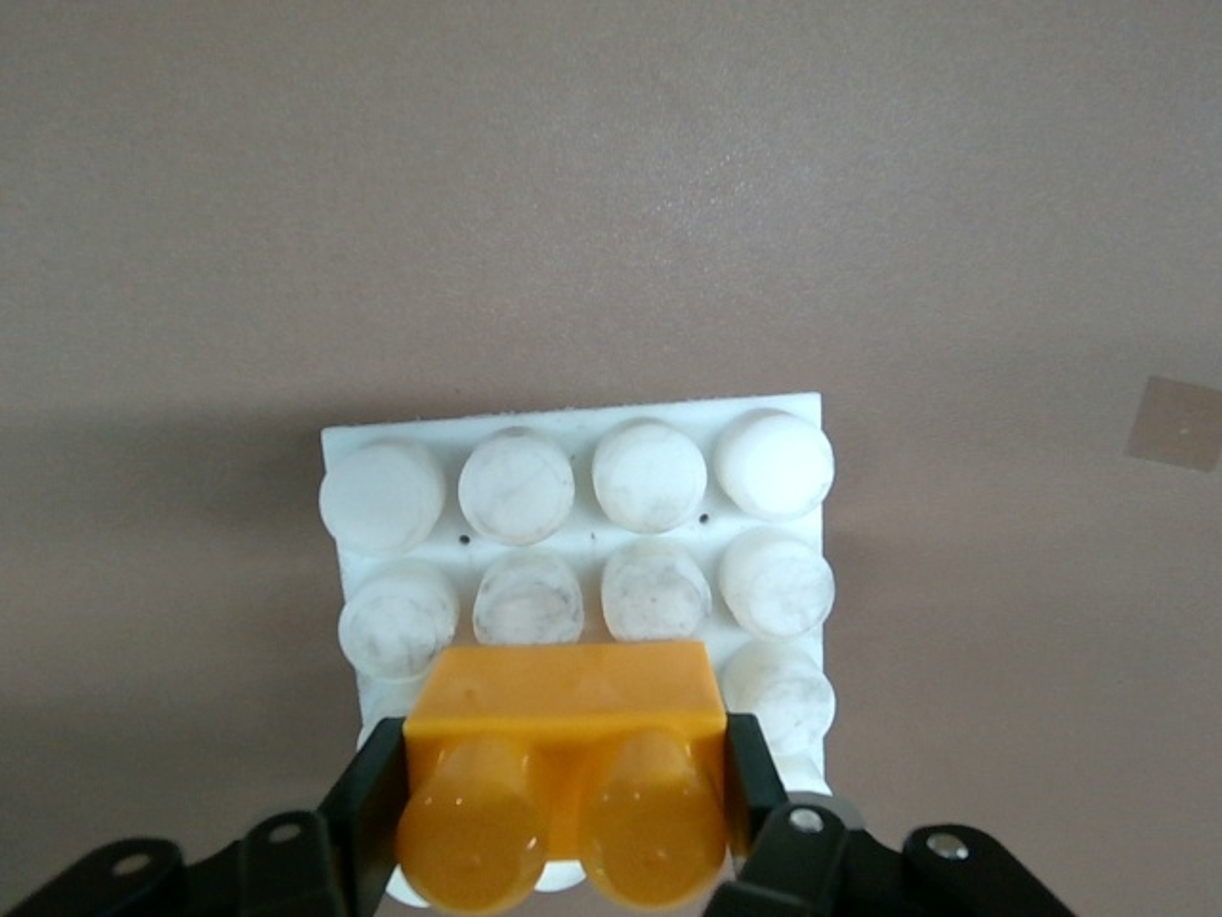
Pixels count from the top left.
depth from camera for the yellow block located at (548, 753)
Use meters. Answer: 0.141 m.
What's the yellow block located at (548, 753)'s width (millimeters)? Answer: 60 mm.
